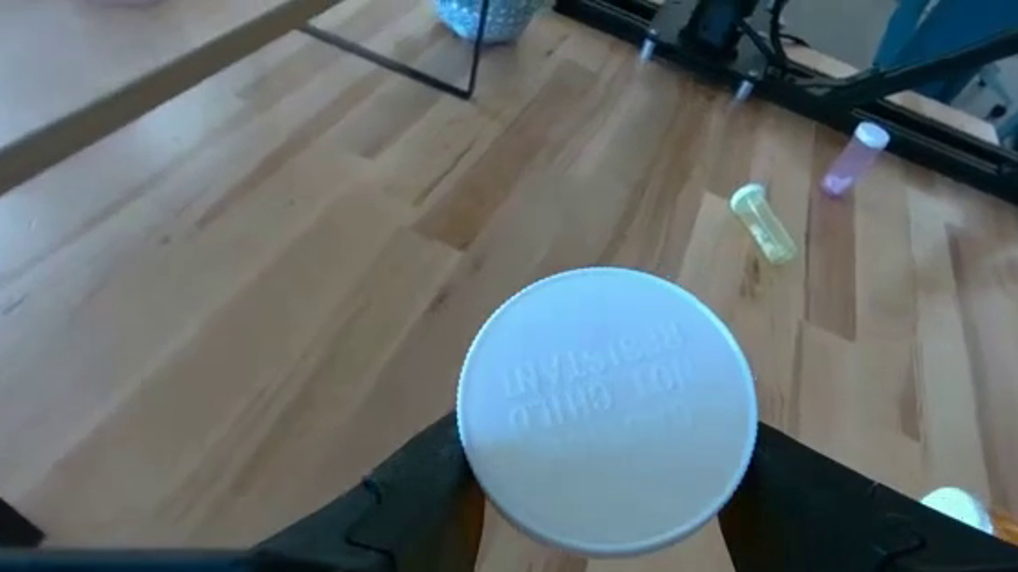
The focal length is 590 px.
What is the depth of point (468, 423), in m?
0.088
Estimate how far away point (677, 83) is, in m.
0.585
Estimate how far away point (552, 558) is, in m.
0.268
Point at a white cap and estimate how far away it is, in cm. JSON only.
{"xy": [609, 399], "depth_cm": 8.8}
